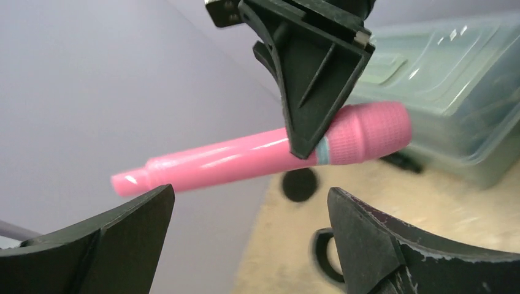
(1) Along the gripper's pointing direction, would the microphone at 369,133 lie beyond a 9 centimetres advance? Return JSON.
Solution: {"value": false}
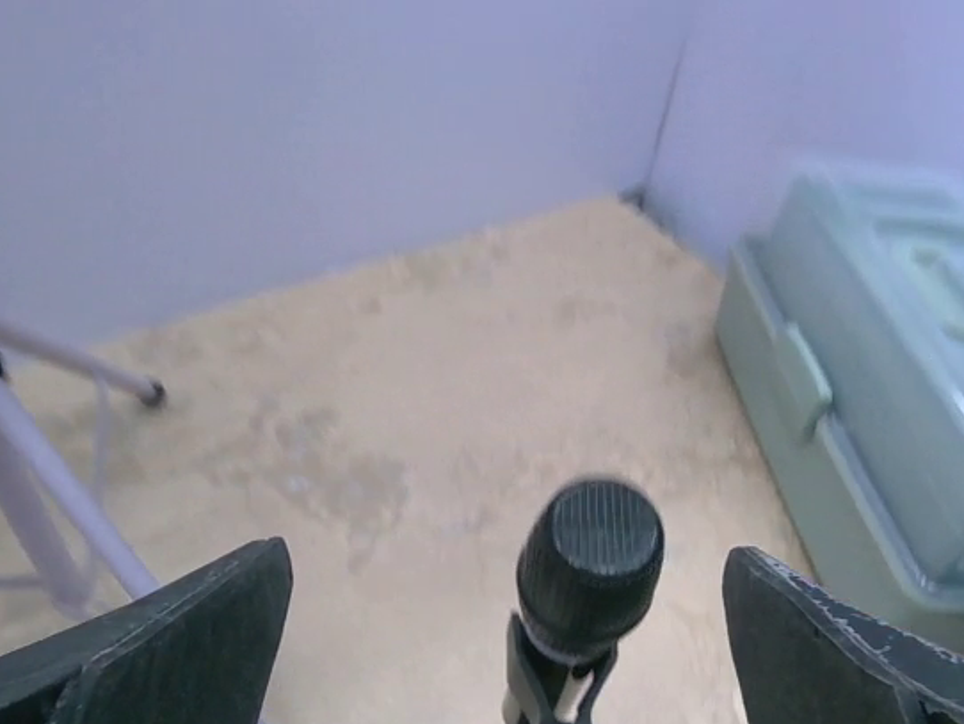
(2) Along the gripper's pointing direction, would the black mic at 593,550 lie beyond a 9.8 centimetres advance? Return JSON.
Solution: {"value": false}
